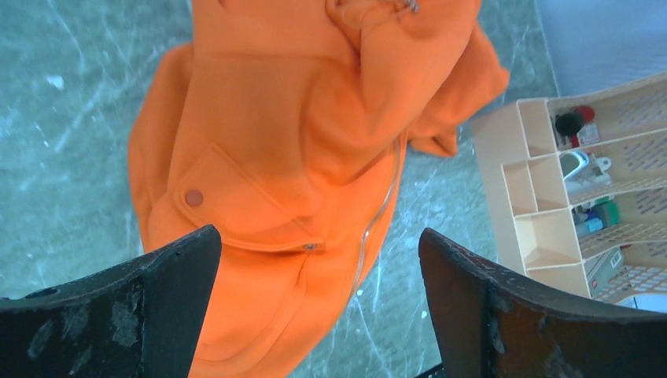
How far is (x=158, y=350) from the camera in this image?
0.096 m

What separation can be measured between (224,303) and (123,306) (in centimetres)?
25.0

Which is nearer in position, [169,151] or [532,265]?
[169,151]

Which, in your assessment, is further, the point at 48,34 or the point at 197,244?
the point at 48,34

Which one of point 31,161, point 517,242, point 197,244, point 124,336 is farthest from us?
point 517,242

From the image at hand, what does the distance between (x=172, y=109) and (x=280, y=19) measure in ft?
0.447

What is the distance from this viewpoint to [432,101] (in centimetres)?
42.1

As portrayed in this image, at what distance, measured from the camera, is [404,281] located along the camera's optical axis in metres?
0.461

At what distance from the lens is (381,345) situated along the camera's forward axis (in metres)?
0.436

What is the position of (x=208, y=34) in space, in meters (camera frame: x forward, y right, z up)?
(0.317, -0.117, 0.148)

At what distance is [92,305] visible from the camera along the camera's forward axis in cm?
7.0

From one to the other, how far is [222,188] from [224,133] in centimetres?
5.3

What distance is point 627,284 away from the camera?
550mm

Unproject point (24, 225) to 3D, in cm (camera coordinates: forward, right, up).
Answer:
(30.7, -28.2, -3.2)

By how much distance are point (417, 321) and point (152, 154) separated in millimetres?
384

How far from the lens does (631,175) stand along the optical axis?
2.003ft

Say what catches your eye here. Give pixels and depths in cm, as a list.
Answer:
- jacket (300, 118): 33.4 cm
- zipper (362, 256): 38.2 cm
- snap (193, 197): 32.2 cm

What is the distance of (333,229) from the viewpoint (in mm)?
371
